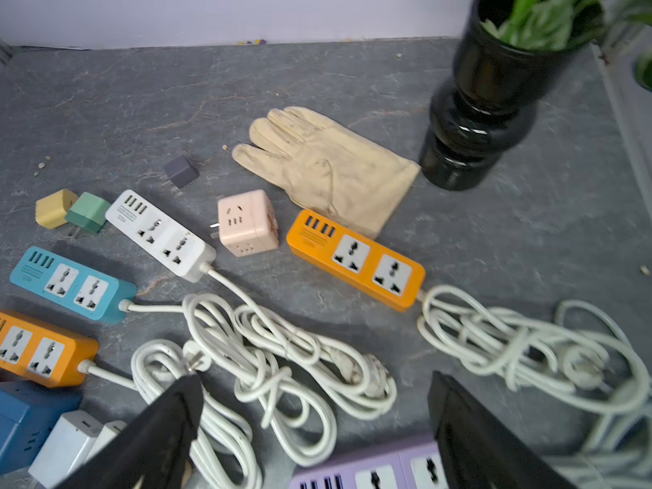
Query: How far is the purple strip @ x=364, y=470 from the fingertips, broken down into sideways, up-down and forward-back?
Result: 5 cm to the right, 20 cm down, 7 cm forward.
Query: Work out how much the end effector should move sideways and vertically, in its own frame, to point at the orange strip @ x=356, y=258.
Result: 5 cm to the right, 7 cm down.
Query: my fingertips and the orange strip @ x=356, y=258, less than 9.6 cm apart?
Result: No.
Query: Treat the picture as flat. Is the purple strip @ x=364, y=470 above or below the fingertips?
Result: Below.
